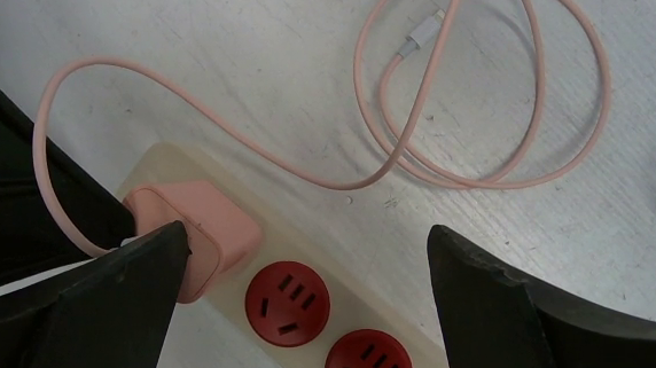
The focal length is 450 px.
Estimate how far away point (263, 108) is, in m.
0.227
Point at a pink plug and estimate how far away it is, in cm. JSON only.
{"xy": [224, 235], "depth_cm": 15.9}
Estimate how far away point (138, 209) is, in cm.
15.5
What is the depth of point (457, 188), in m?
0.215
